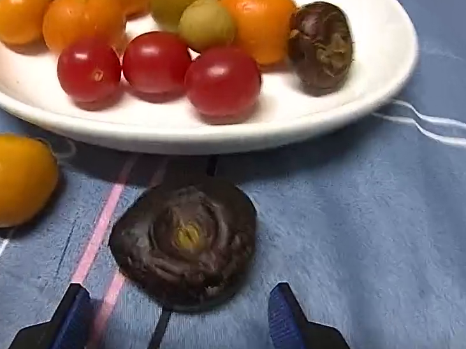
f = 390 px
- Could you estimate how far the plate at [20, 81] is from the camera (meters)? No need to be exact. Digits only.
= 0.19
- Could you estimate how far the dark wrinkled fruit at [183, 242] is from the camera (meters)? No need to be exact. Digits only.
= 0.12
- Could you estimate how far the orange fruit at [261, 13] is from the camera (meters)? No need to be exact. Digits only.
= 0.17
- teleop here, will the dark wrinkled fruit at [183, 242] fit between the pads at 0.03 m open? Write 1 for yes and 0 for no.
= 0
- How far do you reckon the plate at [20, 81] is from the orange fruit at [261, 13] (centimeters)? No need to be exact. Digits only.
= 12
